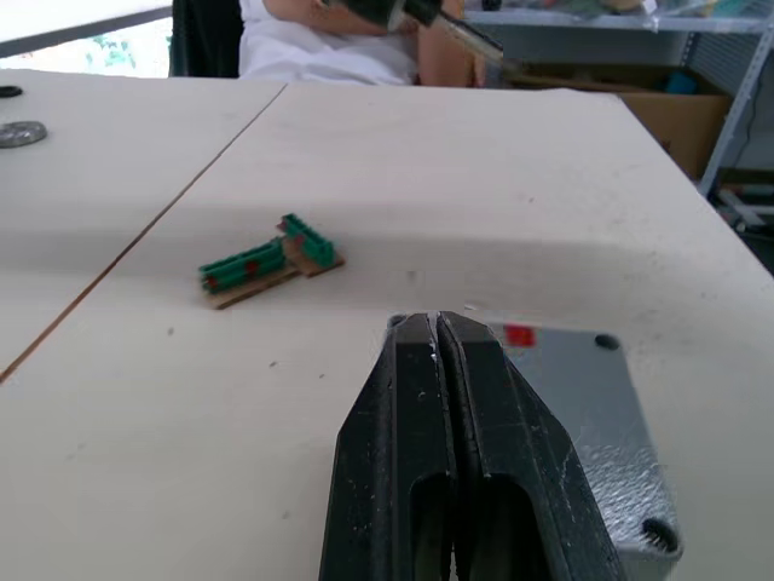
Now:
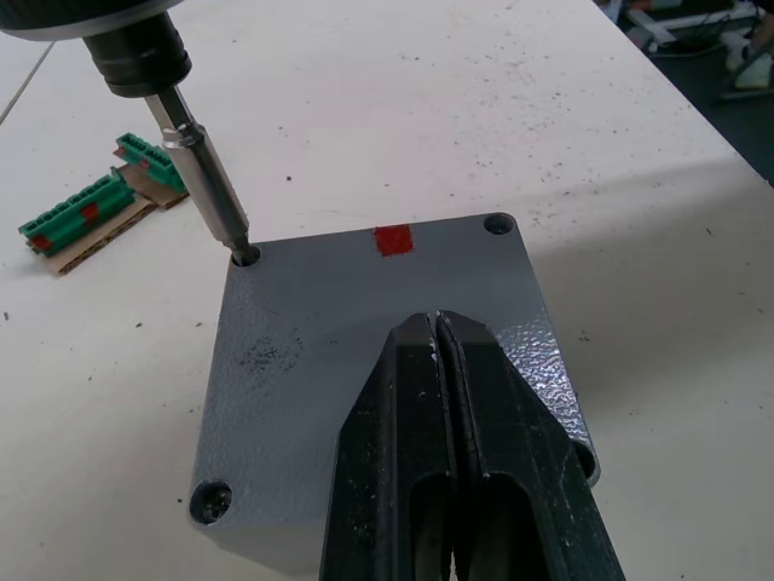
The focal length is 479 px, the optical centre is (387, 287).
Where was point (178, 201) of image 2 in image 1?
[319, 273]
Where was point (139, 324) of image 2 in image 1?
[274, 363]
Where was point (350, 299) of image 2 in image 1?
hidden
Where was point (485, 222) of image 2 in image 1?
[596, 338]
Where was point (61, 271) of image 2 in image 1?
[218, 307]
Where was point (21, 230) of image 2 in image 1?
[199, 269]
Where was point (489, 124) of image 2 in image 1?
[588, 264]
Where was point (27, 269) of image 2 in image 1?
[193, 300]
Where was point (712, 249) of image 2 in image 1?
out of view
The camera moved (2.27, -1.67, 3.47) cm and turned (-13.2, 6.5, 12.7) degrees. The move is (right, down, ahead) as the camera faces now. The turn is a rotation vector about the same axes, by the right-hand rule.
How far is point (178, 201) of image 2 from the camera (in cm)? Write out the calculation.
Same point in image 1: (319, 273)
Lens distortion: small
Without the rotation = (319, 273) rotated by (13.2, -6.5, -12.7) degrees = (245, 182)
Shift in x = 245 − 178 = 67 px
Pixels from centre = 245 − 387 = -142 px
Depth = (focal length × move right − pixels from centre × move ahead) ÷ shift = (479 × 2.27 − (-142) × 3.47) ÷ 67 = (1087.33 − (-492.74)) ÷ 67 = 1580.07 ÷ 67 = 23.6 cm
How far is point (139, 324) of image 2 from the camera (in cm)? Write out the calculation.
Same point in image 1: (274, 363)
Lens distortion: small
Without the rotation = (274, 363) rotated by (13.2, -6.5, -12.7) degrees = (225, 283)
Shift in x = 225 − 139 = 86 px
Pixels from centre = 225 − 387 = -162 px
Depth = (focal length × move right − pixels from centre × move ahead) ÷ shift = (479 × 2.27 − (-162) × 3.47) ÷ 86 = (1087.33 − (-562.14)) ÷ 86 = 1649.47 ÷ 86 = 19.2 cm
